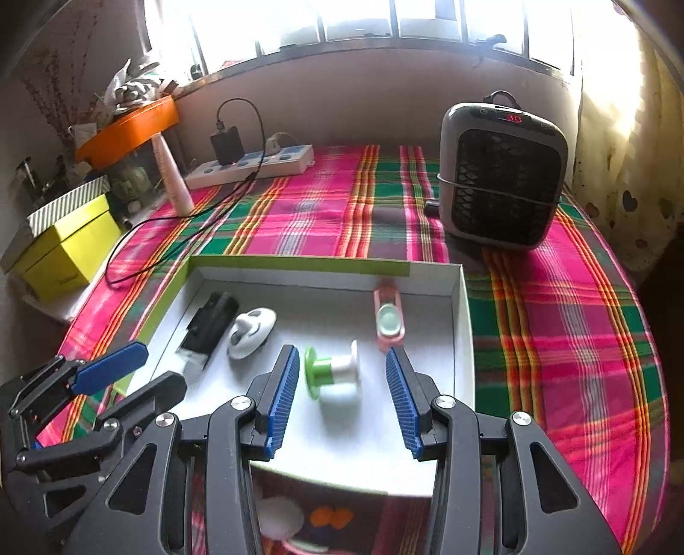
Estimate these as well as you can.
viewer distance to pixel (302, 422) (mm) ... 149
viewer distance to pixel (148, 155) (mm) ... 406
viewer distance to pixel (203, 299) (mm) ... 229
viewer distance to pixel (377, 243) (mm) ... 251
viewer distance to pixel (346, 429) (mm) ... 143
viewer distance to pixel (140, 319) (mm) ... 227
